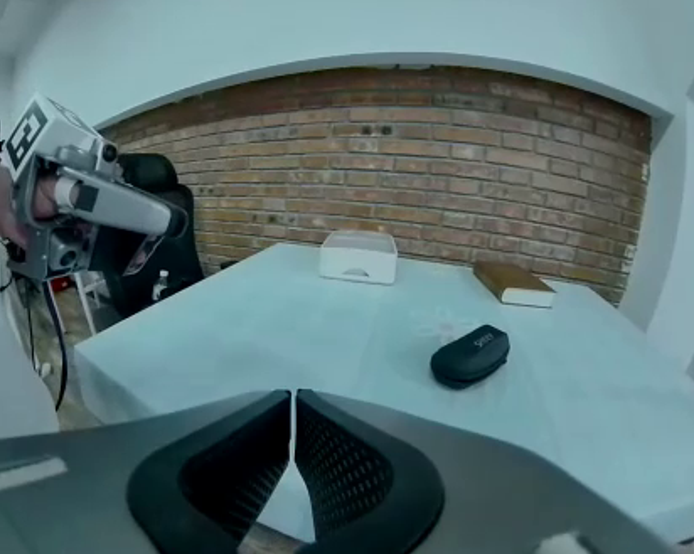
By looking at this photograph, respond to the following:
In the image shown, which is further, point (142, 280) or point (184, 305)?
point (142, 280)

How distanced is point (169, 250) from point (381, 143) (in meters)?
0.966

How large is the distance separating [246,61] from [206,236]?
2.742 ft

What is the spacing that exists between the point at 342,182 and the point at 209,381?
0.838 metres

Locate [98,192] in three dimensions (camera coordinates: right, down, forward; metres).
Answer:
(-0.170, -0.059, 0.121)

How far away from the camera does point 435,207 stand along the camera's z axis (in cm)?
90.9

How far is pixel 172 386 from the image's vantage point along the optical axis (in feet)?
0.911

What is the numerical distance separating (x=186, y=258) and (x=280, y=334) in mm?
837

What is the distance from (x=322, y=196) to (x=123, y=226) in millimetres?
891

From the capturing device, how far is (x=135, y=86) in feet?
2.742

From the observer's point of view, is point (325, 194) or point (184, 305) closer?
point (184, 305)

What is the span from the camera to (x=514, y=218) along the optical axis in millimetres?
856

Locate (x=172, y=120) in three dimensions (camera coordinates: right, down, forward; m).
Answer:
(-0.872, -0.822, 0.989)

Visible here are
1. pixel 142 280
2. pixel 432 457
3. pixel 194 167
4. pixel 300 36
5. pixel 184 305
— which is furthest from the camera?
pixel 194 167

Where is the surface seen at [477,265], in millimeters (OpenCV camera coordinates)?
(423, -36, 805)

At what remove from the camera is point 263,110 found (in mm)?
900

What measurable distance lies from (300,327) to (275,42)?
97.2 cm

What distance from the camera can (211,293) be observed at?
0.538m

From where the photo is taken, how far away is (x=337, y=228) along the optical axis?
3.313 ft

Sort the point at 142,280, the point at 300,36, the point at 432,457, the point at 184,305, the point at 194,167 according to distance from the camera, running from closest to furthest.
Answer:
the point at 432,457, the point at 184,305, the point at 300,36, the point at 142,280, the point at 194,167

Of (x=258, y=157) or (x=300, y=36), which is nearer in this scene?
(x=300, y=36)

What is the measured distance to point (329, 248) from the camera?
2.181 feet

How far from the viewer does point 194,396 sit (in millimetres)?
272
